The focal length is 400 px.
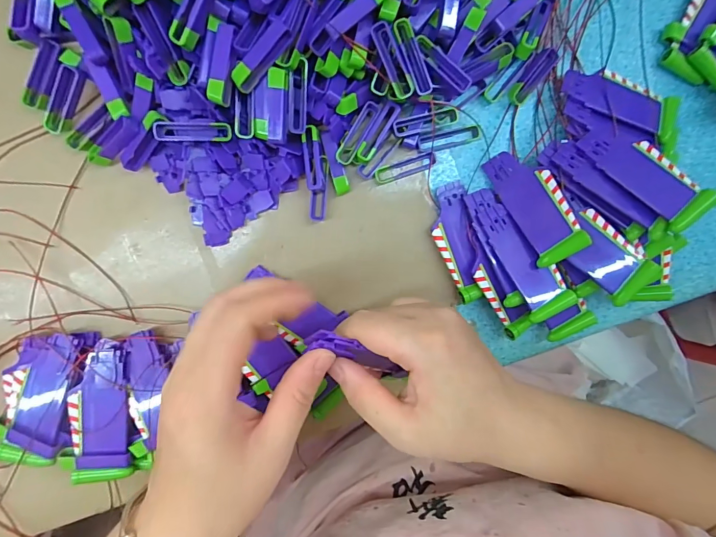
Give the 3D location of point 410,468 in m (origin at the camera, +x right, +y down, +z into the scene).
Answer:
(0.039, 0.147, 0.293)

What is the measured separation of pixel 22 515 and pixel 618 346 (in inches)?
33.37

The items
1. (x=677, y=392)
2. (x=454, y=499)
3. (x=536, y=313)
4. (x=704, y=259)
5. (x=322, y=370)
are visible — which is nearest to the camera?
(x=322, y=370)

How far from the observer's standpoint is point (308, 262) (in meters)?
0.31

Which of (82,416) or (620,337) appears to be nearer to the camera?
(82,416)

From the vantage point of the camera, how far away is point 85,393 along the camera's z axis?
0.966 ft

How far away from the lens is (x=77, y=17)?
0.26 meters

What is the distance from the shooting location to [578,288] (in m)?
0.29

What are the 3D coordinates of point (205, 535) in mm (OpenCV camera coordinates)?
(-69, 123, 189)

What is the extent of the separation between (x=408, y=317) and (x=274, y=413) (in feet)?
0.27

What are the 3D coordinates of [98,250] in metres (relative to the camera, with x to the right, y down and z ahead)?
(-0.191, -0.013, 0.310)

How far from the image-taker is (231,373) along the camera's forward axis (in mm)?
189

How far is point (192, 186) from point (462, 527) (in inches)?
10.83

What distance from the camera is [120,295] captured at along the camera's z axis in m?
0.31

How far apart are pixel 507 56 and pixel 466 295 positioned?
172mm

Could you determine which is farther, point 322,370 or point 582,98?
point 582,98

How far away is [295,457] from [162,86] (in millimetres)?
341

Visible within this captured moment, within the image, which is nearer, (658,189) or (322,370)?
(322,370)

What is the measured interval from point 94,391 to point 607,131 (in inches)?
16.07

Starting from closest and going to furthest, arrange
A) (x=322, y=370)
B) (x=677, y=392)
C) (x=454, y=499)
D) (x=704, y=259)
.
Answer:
(x=322, y=370)
(x=454, y=499)
(x=704, y=259)
(x=677, y=392)

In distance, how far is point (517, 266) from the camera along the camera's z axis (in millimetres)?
290

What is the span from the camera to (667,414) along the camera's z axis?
71.1 centimetres

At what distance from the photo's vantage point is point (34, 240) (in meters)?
0.30
